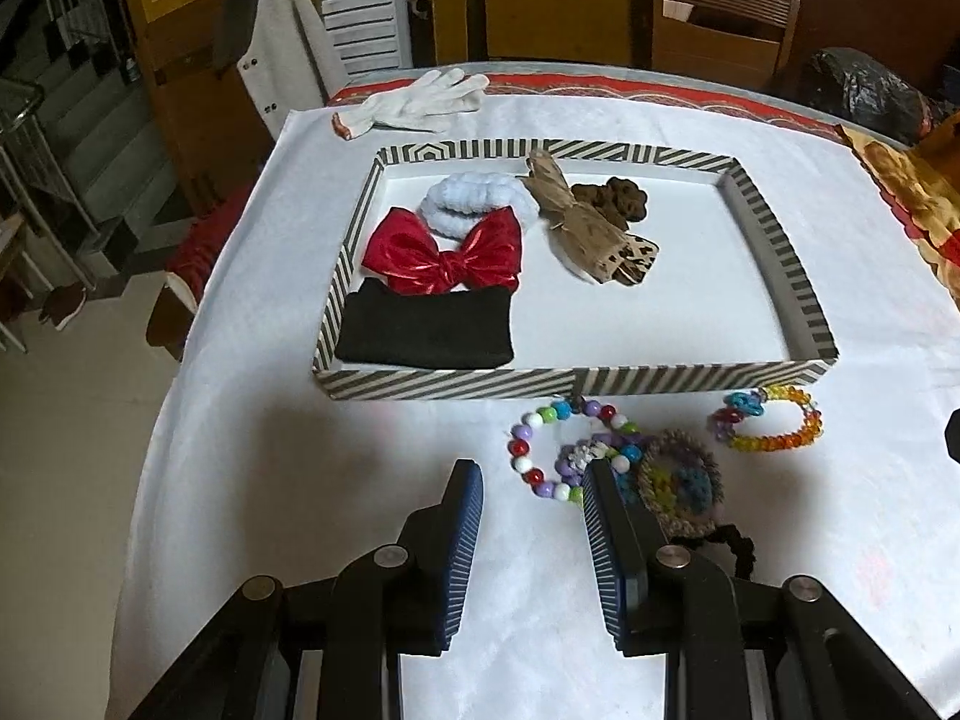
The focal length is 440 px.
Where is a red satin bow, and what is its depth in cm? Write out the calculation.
Position in the image: (403, 254)
Edge pixels: (366, 250), (521, 250)
Span in the image = 521 - 366 = 155 px
True span ≈ 10.5 cm
Distance = focal length × true span / span in the image = 440 × 10.5 / 155 = 29.8 cm
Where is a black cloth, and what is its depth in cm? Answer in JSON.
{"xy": [455, 329], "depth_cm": 24.5}
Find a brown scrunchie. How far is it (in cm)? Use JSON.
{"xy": [620, 199], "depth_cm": 32.8}
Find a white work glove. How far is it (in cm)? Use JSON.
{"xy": [424, 104], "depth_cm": 43.4}
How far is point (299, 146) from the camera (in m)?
0.406
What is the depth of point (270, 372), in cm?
26.0
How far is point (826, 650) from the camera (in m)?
0.047
